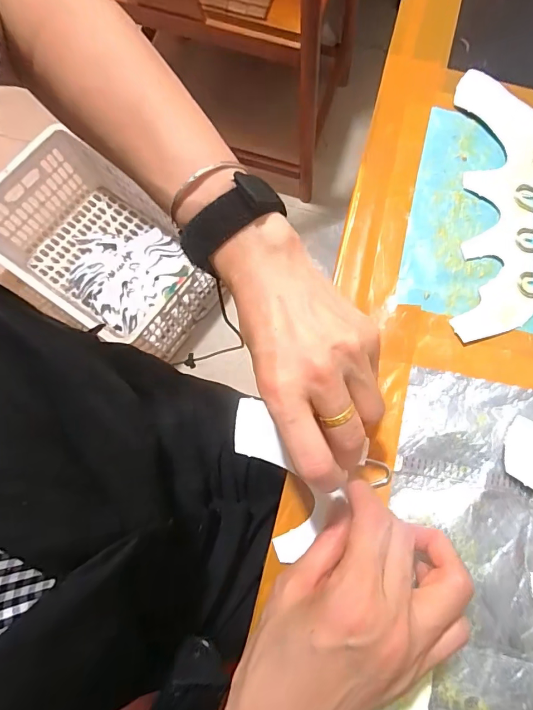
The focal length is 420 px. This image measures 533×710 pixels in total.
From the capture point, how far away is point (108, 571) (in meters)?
0.25

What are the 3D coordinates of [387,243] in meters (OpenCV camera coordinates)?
(0.094, -0.084, 0.303)

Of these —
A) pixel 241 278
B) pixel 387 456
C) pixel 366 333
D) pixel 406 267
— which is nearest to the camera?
pixel 366 333

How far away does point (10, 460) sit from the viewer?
0.21 metres

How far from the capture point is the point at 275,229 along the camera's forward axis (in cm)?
23.8

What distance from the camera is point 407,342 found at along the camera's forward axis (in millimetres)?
282

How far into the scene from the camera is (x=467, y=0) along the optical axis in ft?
1.11

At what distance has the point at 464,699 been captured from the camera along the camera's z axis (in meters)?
0.23

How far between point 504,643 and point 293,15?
894 mm

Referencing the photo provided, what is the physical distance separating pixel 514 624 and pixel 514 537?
4.9 centimetres

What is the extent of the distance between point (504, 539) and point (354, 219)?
0.802 feet

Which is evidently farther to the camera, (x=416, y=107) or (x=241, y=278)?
(x=416, y=107)

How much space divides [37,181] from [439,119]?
92.5 centimetres

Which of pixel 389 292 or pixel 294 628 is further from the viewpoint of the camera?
pixel 389 292

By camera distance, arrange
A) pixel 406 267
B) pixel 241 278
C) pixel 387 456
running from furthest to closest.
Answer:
pixel 406 267, pixel 387 456, pixel 241 278

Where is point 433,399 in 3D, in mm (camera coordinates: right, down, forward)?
(117, 30, 272)

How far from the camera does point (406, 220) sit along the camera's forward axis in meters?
0.31

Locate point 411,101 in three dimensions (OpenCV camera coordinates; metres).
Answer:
(0.120, -0.206, 0.325)

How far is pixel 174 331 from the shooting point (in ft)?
3.19

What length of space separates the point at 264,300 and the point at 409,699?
24.3 centimetres

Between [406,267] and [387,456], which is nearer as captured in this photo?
[387,456]

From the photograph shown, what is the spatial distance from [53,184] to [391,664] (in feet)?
3.66

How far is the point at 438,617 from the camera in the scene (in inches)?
7.45
